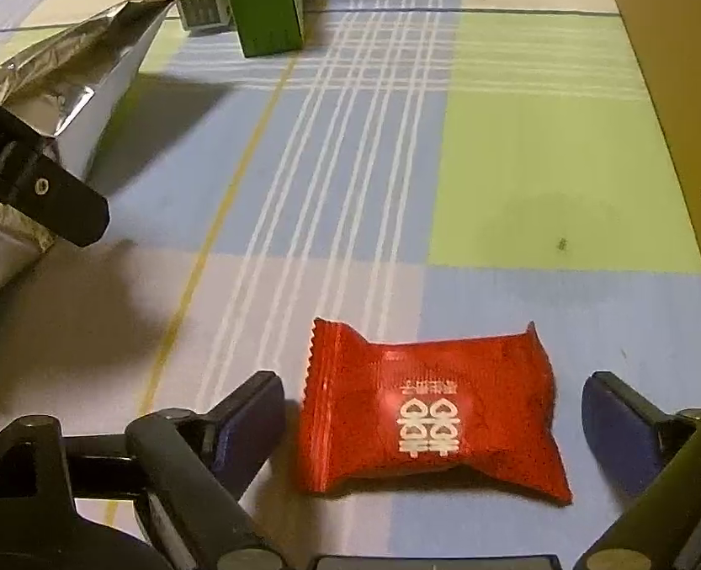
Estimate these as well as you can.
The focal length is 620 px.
The depth of the spot at pixel (491, 199) is 214 mm.
The camera is separated from the spot at pixel (120, 568) by 58 mm.
Looking through the camera, the spot at pixel (57, 196) is about 161 mm away.
In this image, the depth of the spot at pixel (639, 126) is roughly 229 mm.
From the camera's viewpoint, the closer of the spot at pixel (653, 159) and the spot at pixel (396, 533) is the spot at pixel (396, 533).
The spot at pixel (609, 95) has a depth from the camera of 243 mm.
